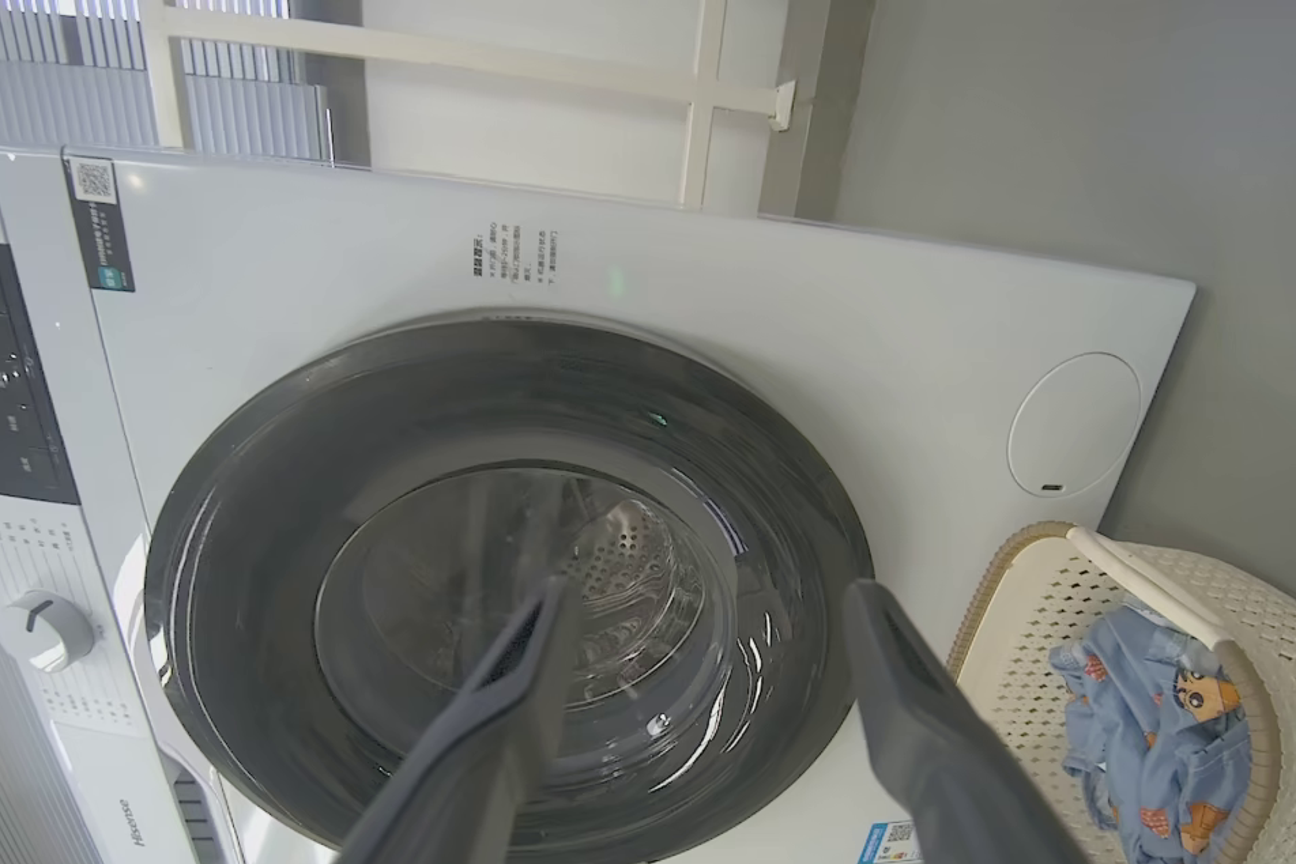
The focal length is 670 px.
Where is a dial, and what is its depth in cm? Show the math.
Position in the image: (37, 630)
Edges: (23, 595), (66, 666)
Size in pixels = sqrt((66 - 23)^2 + (666 - 595)^2) = 83 px
Real size ≈ 5.3 cm
Distance = focal length * real size / size in pixels = 670 * 5.3 / 83 = 42.8 cm
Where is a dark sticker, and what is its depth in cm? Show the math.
Position in the image: (100, 225)
Edges: (87, 157), (109, 290)
Size in pixels = sqrt((109 - 87)^2 + (290 - 157)^2) = 135 px
Real size ≈ 6.7 cm
Distance = focal length * real size / size in pixels = 670 * 6.7 / 135 = 33.3 cm
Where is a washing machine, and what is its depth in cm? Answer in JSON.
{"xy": [773, 314], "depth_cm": 40.9}
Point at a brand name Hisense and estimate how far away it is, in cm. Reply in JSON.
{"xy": [131, 819], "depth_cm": 50.6}
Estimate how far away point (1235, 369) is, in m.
0.444
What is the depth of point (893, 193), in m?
0.901
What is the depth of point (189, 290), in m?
0.358
